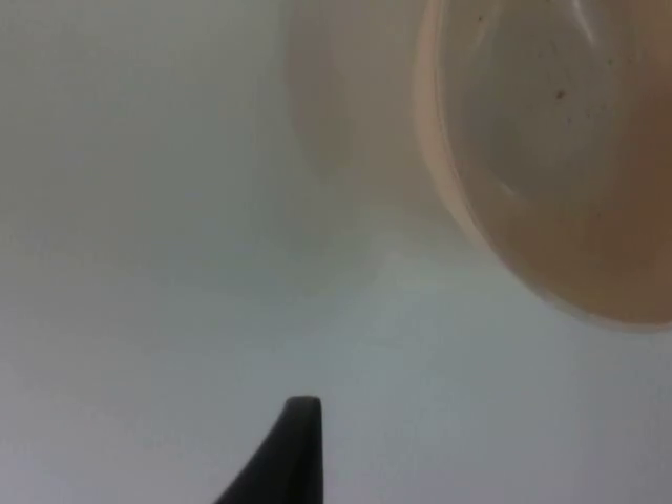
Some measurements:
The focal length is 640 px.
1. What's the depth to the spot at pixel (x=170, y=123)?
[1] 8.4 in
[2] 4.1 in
1
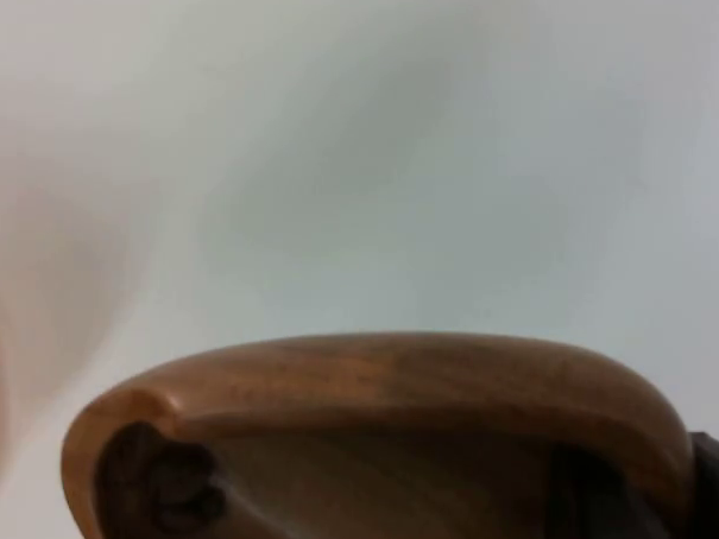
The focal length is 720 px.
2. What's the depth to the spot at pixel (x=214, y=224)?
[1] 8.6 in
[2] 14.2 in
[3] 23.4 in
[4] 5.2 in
2
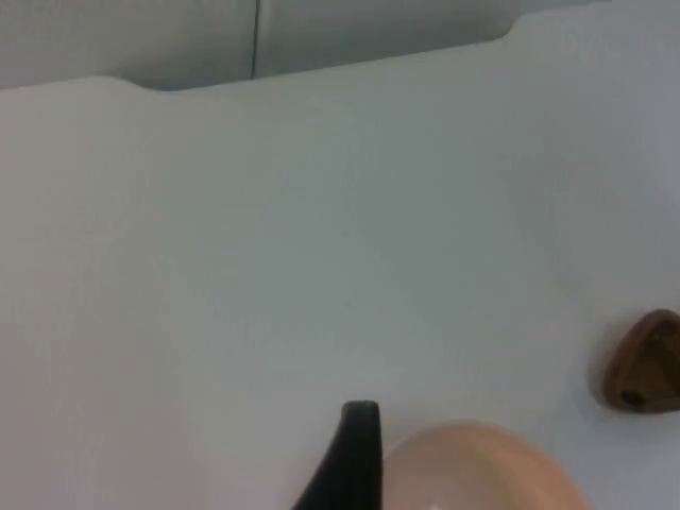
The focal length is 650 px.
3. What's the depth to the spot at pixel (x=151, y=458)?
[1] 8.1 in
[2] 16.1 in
2
